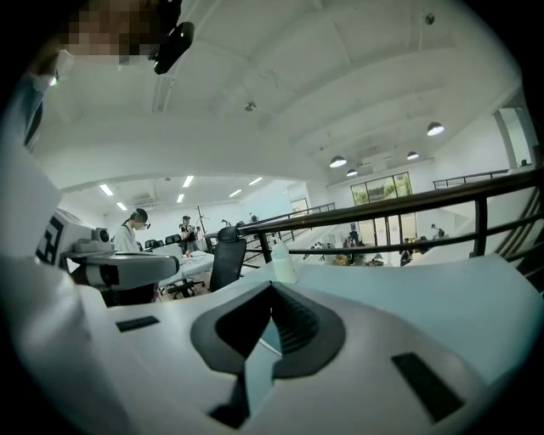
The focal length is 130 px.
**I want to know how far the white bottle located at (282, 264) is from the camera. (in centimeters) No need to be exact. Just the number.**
49

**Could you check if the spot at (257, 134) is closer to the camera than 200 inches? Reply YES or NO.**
YES

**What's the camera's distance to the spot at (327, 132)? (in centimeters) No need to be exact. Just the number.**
363

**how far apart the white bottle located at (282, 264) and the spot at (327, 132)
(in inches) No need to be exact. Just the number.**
186

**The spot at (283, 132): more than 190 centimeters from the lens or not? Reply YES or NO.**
YES

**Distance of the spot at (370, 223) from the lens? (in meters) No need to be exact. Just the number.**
5.51

